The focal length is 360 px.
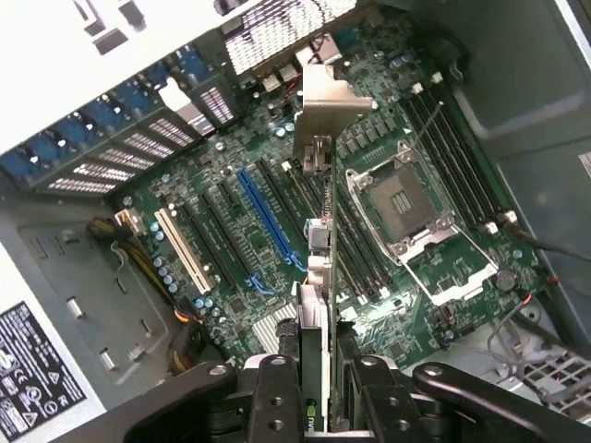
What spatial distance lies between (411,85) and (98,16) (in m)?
0.295

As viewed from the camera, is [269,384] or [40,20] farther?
[40,20]

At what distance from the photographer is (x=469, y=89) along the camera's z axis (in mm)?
318

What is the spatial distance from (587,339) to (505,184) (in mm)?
171

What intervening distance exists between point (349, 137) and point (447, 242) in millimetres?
136

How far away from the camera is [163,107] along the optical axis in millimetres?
233

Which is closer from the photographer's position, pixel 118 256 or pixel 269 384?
pixel 269 384

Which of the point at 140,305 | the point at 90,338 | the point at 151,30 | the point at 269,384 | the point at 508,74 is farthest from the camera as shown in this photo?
the point at 140,305

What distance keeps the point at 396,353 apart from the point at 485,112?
234 millimetres

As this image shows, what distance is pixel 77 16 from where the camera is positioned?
33.6 centimetres

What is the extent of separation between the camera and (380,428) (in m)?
0.074

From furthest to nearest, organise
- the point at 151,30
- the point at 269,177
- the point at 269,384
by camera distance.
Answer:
the point at 269,177 → the point at 151,30 → the point at 269,384

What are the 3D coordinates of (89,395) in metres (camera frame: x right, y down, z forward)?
(-0.115, 0.095, 0.201)

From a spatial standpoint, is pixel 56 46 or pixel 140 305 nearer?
pixel 140 305

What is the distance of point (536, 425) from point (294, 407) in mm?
52

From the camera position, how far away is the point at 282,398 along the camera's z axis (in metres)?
0.085

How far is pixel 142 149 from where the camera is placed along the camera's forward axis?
27.7 centimetres

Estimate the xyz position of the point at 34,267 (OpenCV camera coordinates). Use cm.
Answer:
(-15.2, 2.4, 21.0)

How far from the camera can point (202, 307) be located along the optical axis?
13.39 inches

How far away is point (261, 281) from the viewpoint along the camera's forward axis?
0.341 meters

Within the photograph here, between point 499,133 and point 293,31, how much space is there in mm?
194

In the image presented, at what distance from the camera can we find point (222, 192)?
33.0 centimetres

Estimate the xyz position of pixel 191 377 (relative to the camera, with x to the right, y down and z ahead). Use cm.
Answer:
(-2.7, 4.0, 9.5)
